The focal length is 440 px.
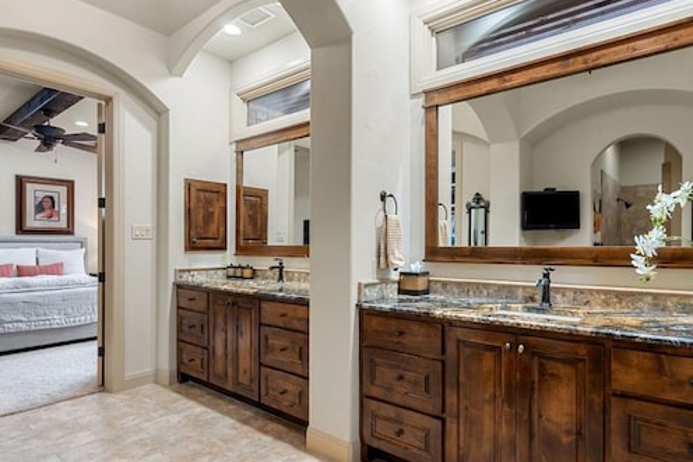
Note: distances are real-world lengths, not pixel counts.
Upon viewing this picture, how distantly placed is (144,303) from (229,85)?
2.15 meters

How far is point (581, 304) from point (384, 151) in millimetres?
1358

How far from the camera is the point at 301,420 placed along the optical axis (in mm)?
2806

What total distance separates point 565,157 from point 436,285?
1023 mm

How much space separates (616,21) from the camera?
2.14 m

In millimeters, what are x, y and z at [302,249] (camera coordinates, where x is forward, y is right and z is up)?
(3599, -358, -153)

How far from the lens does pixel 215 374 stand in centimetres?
337

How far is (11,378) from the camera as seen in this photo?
3.90 meters

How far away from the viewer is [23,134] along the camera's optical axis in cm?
630

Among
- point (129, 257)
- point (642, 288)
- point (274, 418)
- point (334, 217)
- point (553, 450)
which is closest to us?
point (553, 450)

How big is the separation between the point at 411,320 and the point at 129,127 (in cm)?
289

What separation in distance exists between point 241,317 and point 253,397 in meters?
0.56

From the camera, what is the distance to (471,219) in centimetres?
265

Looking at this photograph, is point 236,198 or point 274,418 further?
point 236,198

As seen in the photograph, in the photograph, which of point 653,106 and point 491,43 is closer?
point 653,106

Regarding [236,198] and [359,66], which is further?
[236,198]

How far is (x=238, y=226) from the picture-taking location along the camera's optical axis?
13.7 ft

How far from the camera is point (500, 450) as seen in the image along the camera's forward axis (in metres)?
1.83

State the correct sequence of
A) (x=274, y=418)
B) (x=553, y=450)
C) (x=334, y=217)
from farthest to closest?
(x=274, y=418) → (x=334, y=217) → (x=553, y=450)

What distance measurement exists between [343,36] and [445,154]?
93 centimetres

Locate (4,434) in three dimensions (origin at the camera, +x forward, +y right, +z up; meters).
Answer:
(2.76, -2.13, -1.28)

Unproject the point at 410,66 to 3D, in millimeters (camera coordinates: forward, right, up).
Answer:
(2861, 413, 1061)

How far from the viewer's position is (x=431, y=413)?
6.80ft
